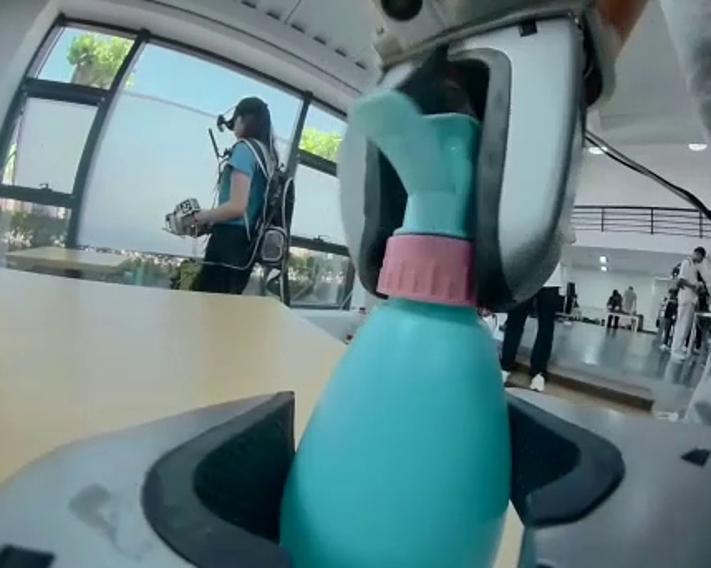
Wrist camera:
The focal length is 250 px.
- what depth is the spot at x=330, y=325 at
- About 101.5 inches
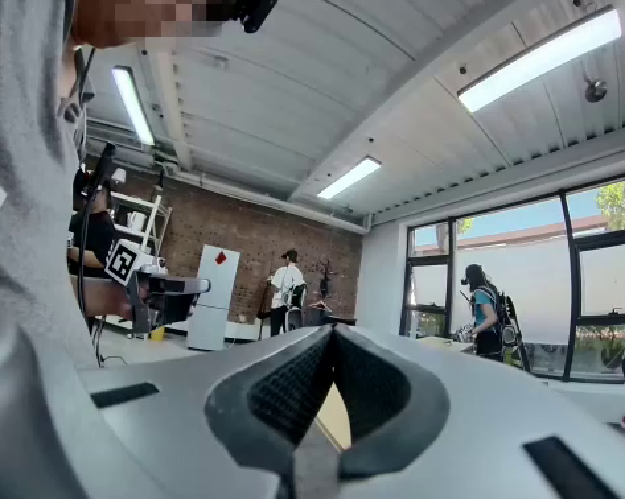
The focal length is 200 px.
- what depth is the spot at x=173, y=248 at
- About 121.0 inches
